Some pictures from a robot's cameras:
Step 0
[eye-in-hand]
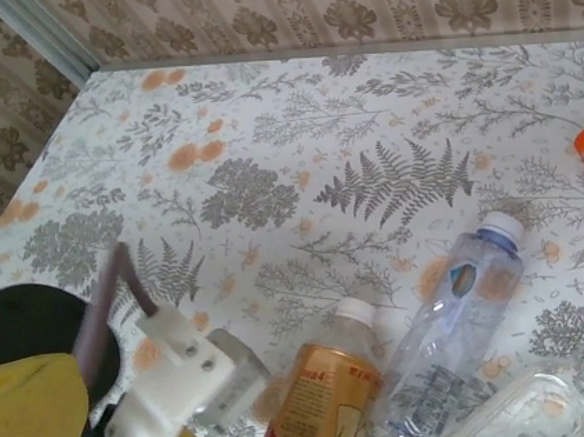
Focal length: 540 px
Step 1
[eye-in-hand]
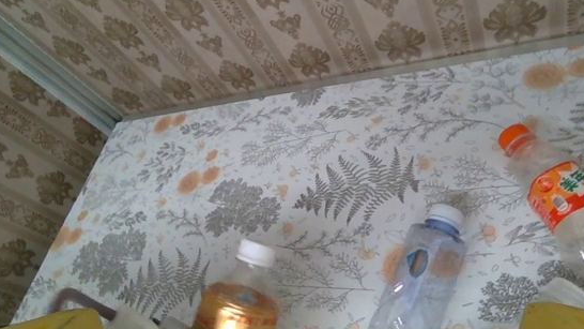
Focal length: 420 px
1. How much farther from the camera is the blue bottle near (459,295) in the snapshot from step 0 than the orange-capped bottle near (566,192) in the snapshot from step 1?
73 millimeters
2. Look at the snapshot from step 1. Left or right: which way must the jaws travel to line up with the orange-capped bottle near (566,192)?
Right
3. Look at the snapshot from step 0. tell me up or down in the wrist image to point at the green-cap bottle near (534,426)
Down
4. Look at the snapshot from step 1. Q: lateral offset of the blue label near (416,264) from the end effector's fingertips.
99 millimeters to the right
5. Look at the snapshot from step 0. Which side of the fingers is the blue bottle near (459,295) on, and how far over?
87 millimeters to the right
